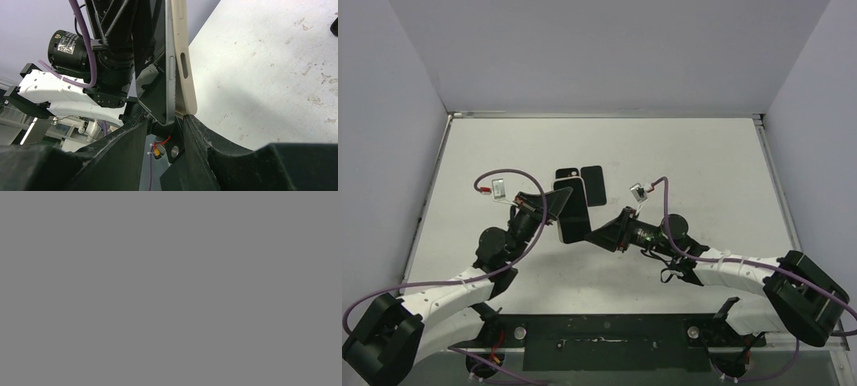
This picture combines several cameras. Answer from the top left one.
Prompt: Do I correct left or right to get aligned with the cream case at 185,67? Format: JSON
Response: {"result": "right"}

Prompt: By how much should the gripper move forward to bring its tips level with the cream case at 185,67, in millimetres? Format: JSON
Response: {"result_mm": 12}

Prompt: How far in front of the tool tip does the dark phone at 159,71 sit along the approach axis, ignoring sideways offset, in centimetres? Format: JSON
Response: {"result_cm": 1.5}

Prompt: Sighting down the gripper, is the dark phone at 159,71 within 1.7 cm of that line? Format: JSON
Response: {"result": false}

